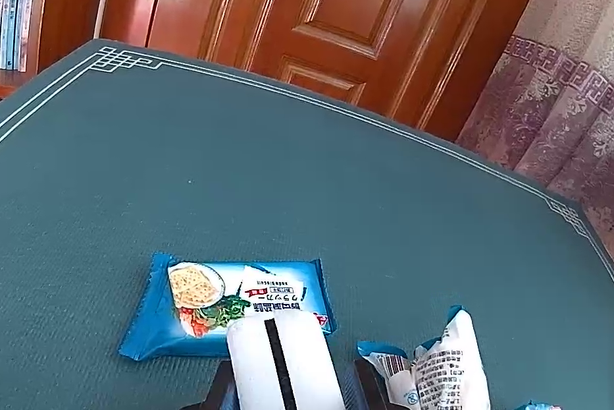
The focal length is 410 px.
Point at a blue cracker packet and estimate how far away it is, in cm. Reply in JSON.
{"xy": [191, 301], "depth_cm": 18.1}
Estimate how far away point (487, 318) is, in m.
0.28
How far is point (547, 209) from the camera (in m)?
0.50
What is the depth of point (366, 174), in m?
0.37
